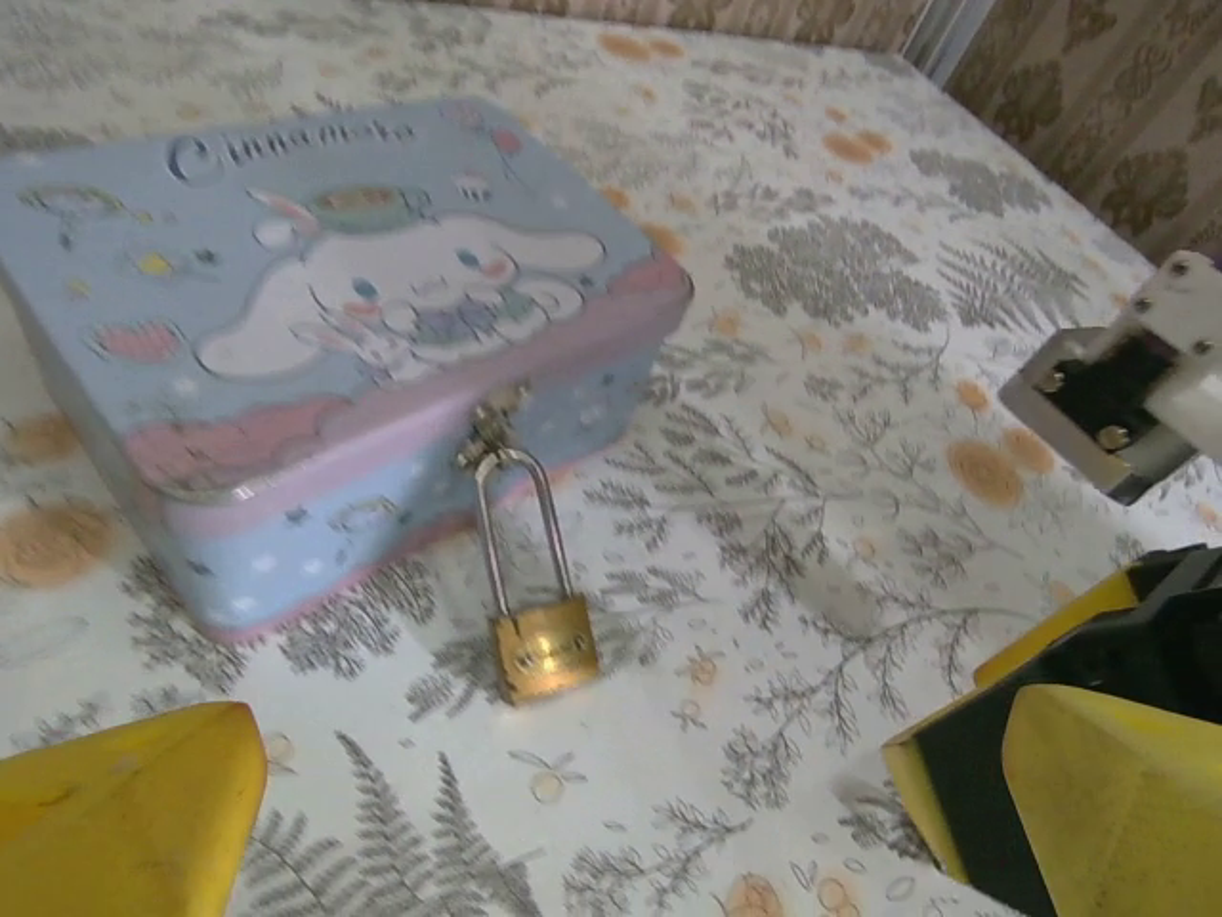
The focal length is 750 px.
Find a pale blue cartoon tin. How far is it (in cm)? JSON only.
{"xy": [325, 325], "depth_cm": 19.2}
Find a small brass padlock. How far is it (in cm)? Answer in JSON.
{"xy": [545, 650], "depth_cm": 21.6}
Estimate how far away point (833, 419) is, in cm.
34.6
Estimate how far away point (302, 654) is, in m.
0.212
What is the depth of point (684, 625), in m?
0.254
